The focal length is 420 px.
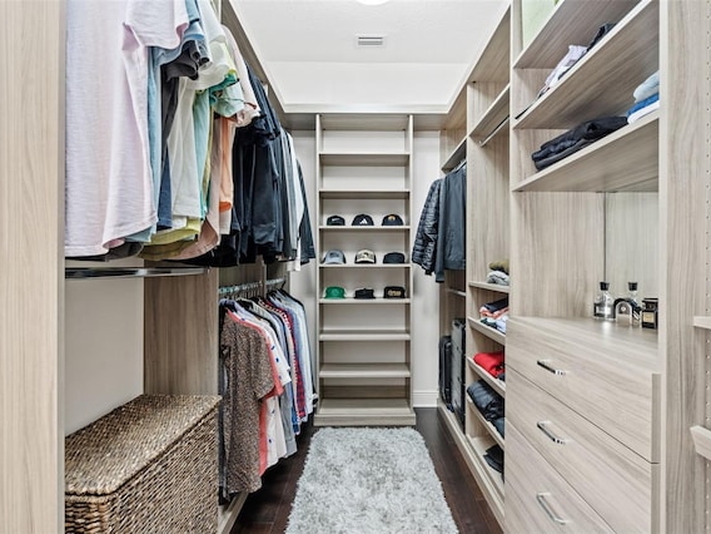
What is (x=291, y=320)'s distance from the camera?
7.46 feet

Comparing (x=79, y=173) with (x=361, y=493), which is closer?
(x=79, y=173)

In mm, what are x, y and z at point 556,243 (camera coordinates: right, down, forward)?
(818, -94, 1685)

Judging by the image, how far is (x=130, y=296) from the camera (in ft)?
5.22

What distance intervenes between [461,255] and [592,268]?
3.04 feet

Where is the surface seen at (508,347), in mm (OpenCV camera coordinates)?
(608, 320, 1647)

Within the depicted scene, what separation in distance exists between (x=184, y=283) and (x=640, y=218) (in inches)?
69.0

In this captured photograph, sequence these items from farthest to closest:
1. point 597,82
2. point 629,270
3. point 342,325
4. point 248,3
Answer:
point 342,325
point 248,3
point 629,270
point 597,82

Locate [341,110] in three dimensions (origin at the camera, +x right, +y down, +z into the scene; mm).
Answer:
(-100, -1109, 2988)

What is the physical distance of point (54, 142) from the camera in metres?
0.81

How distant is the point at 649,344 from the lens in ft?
3.63

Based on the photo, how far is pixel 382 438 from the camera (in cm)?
266

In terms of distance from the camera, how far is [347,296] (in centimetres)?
333

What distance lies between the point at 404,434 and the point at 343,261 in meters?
1.29

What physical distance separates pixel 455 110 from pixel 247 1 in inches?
61.0

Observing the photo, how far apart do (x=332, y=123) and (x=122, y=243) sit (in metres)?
2.63

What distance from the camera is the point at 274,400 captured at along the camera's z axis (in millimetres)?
1842

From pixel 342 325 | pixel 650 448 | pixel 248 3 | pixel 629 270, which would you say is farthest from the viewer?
pixel 342 325

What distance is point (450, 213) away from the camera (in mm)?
2603

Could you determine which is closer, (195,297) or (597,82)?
(597,82)

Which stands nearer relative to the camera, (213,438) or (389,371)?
(213,438)

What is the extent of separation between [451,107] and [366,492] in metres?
2.42

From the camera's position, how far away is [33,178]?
2.63 ft
